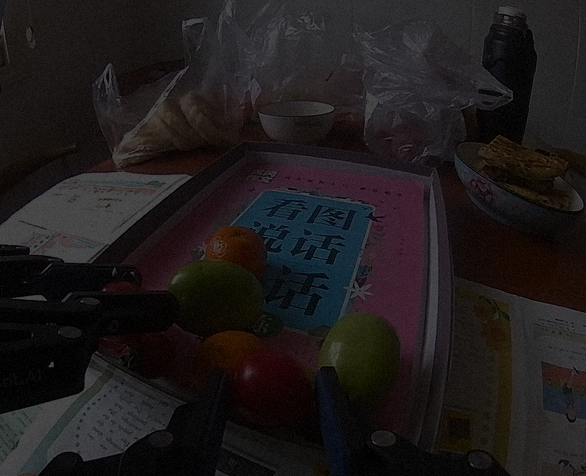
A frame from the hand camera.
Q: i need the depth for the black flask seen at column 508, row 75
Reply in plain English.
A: Depth: 0.417 m.
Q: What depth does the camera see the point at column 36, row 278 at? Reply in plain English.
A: Estimated at 0.117 m.
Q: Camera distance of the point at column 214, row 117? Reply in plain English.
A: 0.464 m from the camera.
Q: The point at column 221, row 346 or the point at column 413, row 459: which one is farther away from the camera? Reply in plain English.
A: The point at column 221, row 346 is the farther one.
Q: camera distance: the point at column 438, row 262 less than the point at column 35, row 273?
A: no
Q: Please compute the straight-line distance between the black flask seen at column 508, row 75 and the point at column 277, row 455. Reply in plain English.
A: Looks like 0.613 m.
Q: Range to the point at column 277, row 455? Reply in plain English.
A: Looks like 0.132 m.
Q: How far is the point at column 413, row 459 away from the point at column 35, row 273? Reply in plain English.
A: My estimate is 0.167 m.
